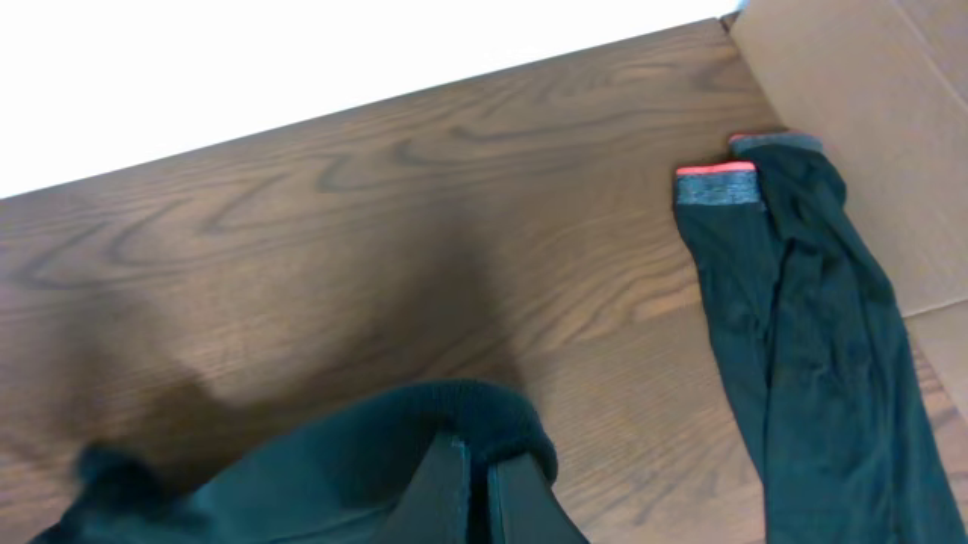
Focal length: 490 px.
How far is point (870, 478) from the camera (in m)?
0.453
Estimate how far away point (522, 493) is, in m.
0.063
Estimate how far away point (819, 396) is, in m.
0.477
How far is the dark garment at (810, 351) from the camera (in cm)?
49.3
